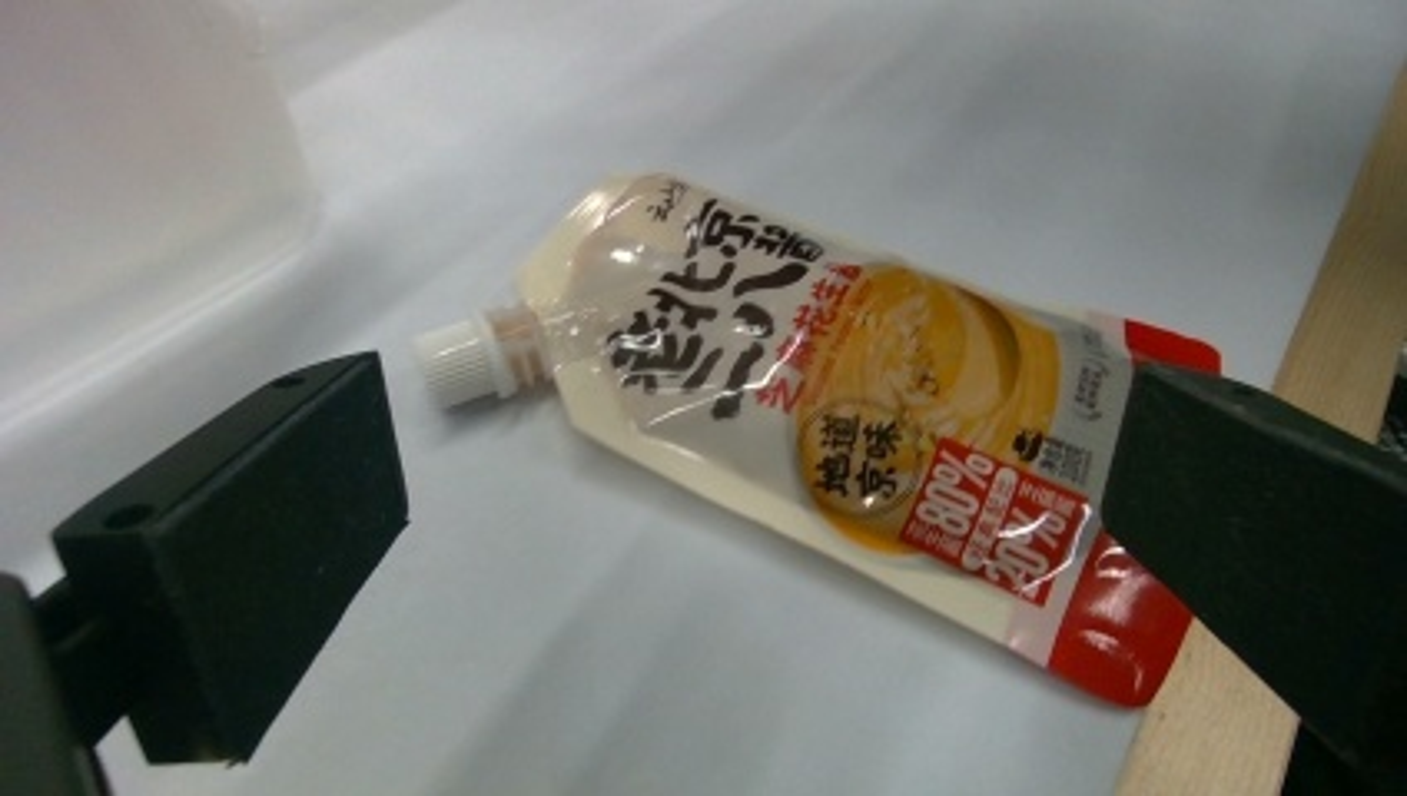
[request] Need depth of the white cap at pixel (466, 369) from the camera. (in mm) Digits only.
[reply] 155
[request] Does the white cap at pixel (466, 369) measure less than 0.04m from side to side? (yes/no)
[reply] Yes.
